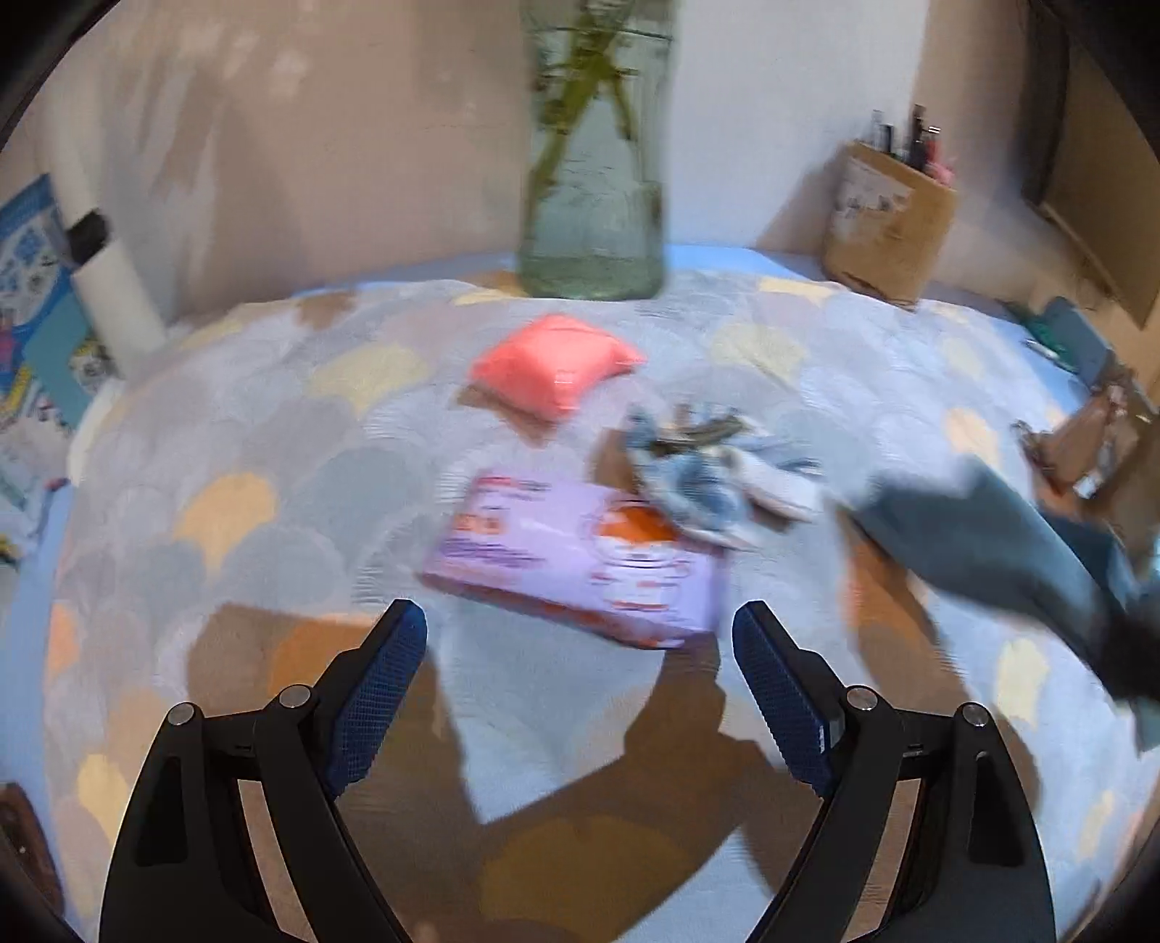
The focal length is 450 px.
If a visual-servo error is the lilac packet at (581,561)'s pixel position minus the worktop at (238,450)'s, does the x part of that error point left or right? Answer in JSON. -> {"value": "right"}
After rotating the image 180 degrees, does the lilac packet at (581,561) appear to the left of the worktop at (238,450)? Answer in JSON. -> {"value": "yes"}
